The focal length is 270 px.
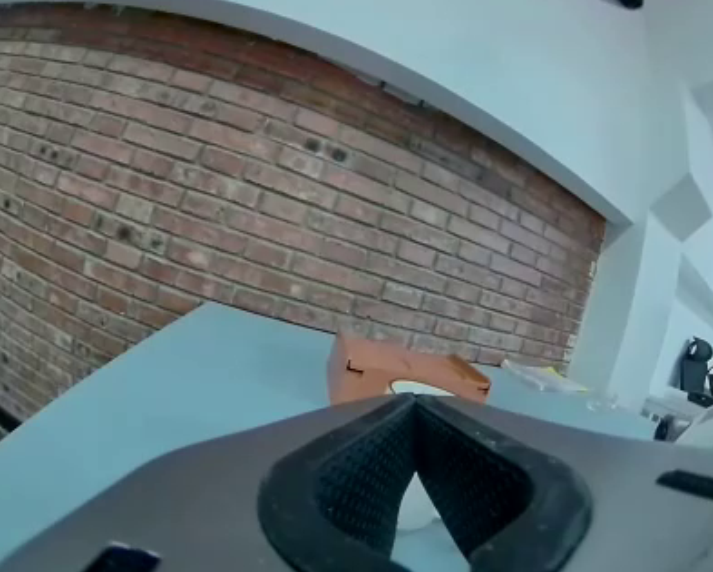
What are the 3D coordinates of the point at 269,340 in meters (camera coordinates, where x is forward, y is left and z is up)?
(0.537, 0.171, -0.107)

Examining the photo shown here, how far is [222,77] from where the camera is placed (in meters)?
0.572

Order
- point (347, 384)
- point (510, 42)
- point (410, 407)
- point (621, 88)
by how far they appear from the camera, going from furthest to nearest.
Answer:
point (621, 88)
point (510, 42)
point (347, 384)
point (410, 407)

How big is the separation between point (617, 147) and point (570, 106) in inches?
10.98

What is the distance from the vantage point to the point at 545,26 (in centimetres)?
53.1

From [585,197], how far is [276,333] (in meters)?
1.023

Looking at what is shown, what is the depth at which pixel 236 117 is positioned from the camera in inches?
23.50

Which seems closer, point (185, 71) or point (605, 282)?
point (185, 71)

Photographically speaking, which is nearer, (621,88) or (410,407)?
(410,407)

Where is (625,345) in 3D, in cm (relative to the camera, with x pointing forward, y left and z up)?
(68.3, -92.8, -23.6)

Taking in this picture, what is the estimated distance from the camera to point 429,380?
0.370 metres

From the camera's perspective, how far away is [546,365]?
0.845 m

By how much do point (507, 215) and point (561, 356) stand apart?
0.603 meters

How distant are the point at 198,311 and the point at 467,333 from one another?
0.697 m

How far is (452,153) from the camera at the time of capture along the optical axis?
689 mm

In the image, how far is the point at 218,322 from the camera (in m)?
0.537

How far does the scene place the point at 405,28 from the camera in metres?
0.490

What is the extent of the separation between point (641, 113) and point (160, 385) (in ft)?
5.413

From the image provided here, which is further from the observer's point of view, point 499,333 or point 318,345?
point 499,333

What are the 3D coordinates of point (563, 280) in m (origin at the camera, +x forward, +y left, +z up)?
(0.813, -0.736, 0.009)

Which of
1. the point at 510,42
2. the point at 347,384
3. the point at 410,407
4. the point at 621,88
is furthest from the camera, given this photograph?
the point at 621,88

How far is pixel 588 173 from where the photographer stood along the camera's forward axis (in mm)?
623

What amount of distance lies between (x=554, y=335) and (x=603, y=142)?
2.340ft
